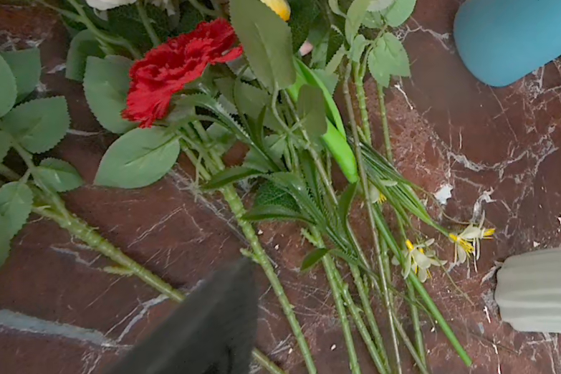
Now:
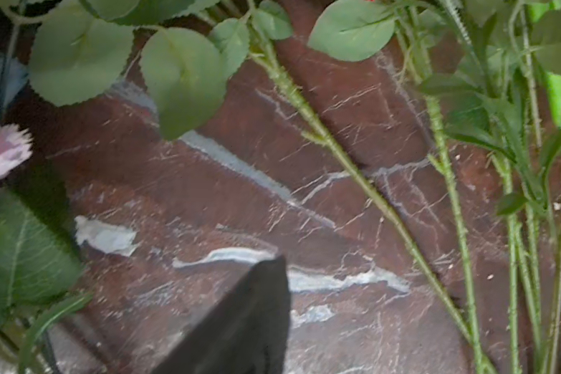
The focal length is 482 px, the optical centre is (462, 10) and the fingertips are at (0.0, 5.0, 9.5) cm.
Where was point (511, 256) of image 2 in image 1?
[341, 315]
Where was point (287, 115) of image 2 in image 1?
[90, 261]
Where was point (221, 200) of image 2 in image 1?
[23, 368]
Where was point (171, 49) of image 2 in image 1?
out of view
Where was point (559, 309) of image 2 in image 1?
[400, 351]
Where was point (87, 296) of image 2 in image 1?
out of view
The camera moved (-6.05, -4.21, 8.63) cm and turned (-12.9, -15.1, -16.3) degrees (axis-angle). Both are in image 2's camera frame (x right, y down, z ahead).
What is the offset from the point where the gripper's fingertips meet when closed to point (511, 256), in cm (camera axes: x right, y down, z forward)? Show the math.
In image 1: (341, 315)
Lens distortion: small
With the camera's turn undone = (341, 315) rotated by (12.9, 15.1, 16.3) degrees = (420, 149)
Disparity in y = 149 - 256 = -107 px
Pixels from centre = 149 - 10 = 139 px
Depth = (focal length · move down - pixels from centre · move ahead) / disparity = (482 · (-4.21) - 139 · 8.63) / (-107) = (-2029.22 - 1199.57) / (-107) = -3228.79 / (-107) = 30.2 cm
Right of the camera ≈ 3.0 cm
Down from the camera ≈ 14.5 cm
From the fingertips = (right, down, depth) - fingertips = (3.0, 14.5, 30.2) - (0.0, 5.0, 9.5) = (3.0, 9.5, 20.7) cm
Between the fingers? no
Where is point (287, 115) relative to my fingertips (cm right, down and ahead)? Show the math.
In image 1: (90, 261)
Lens distortion: small, but non-square pixels can throw off triangulation
Estimated depth ≈ 26.1 cm
Right of the camera ≈ -9.5 cm
Down from the camera ≈ 5.3 cm
From the fingertips = (right, down, depth) - fingertips = (-9.5, 5.3, 26.1) - (0.0, 5.0, 9.5) = (-9.5, 0.3, 16.6) cm
Between the fingers? no
